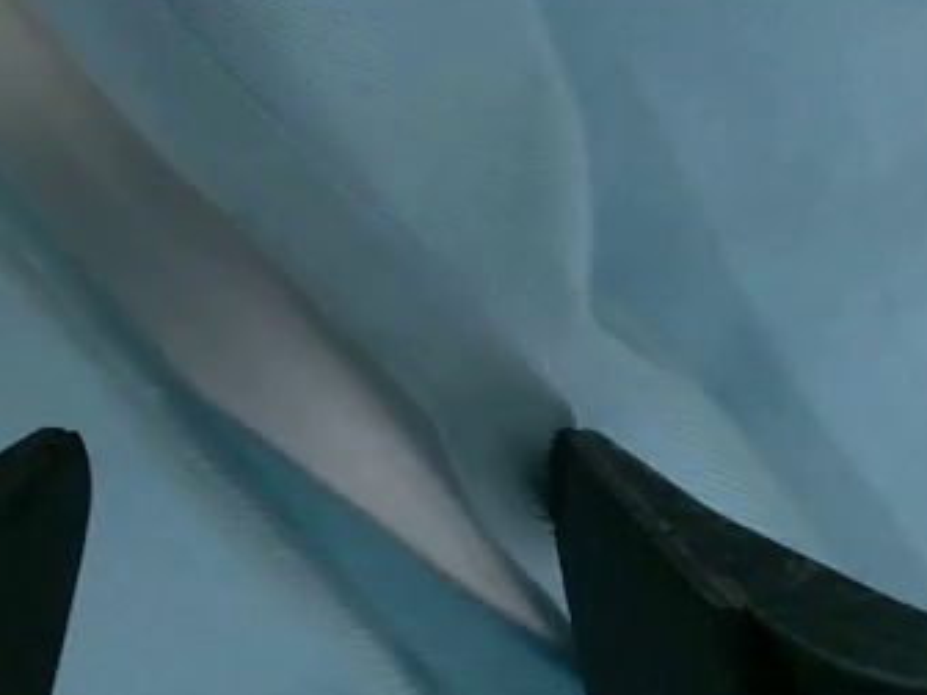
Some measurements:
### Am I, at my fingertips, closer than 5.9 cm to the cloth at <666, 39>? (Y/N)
N

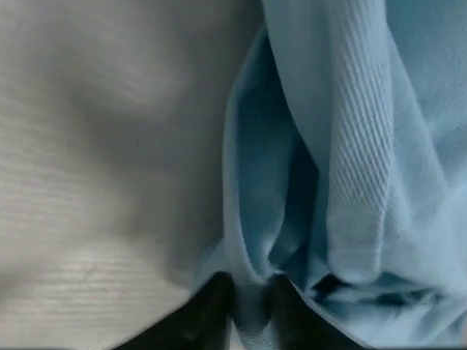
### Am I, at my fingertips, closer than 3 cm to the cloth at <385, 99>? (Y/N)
N

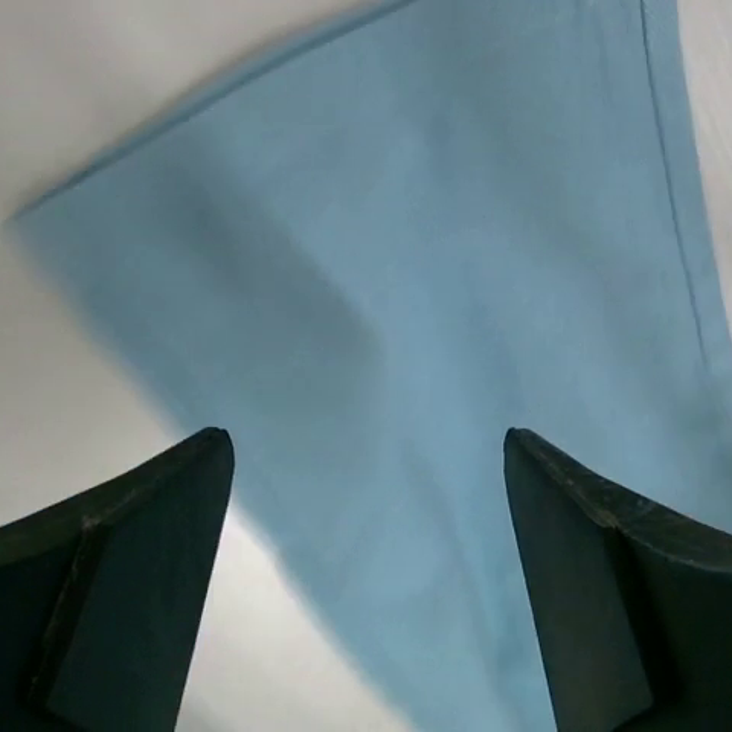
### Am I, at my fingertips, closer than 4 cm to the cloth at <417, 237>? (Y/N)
N

